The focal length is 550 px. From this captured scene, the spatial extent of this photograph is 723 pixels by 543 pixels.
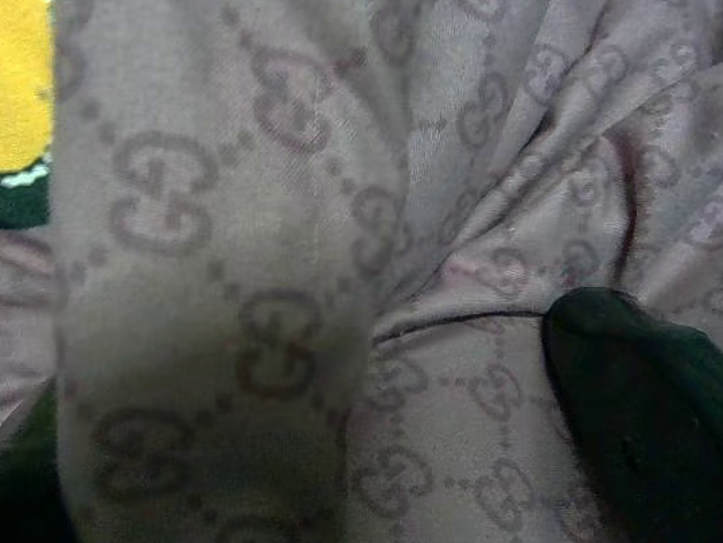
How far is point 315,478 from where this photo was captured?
2.46 inches

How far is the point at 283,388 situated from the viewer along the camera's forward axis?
58mm

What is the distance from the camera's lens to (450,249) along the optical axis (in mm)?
94

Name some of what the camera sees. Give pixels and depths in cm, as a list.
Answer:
- blanket (267,295): 5.6 cm

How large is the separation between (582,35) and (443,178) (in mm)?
50

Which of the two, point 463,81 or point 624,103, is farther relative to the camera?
point 624,103

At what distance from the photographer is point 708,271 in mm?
96

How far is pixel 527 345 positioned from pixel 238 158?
61 mm

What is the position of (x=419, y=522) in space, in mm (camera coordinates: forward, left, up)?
(74, -8, -34)

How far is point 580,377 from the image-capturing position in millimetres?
83

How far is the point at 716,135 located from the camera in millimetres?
99

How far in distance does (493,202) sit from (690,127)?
39mm

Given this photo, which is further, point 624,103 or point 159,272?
point 624,103

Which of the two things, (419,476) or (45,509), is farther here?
(419,476)

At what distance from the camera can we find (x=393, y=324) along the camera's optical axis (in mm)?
88

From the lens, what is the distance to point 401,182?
0.215ft

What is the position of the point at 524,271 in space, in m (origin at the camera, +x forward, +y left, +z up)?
(0.094, -0.028, 0.000)
